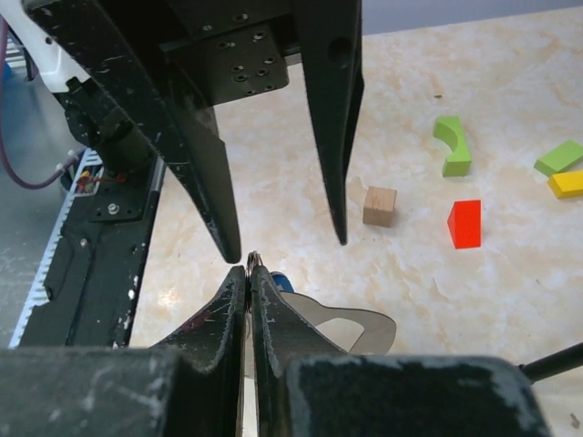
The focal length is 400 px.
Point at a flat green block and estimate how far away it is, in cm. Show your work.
Location: (562, 157)
Endpoints: (539, 171), (582, 145)
Apparent size = sqrt((582 - 539)^2 + (171 - 145)^2) = 50 px
Real size: about 5.6 cm
Distance from the camera = focal length * real size / apparent size = 400 * 5.6 / 50 = 44.8 cm
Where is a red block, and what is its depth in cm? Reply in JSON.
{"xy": [465, 224], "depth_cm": 39.4}
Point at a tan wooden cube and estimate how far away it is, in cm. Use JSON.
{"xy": [379, 206], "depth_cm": 40.9}
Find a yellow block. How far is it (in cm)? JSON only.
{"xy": [579, 182], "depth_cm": 40.8}
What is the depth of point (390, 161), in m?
0.481
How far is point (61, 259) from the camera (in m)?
0.463
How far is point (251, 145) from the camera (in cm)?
53.7
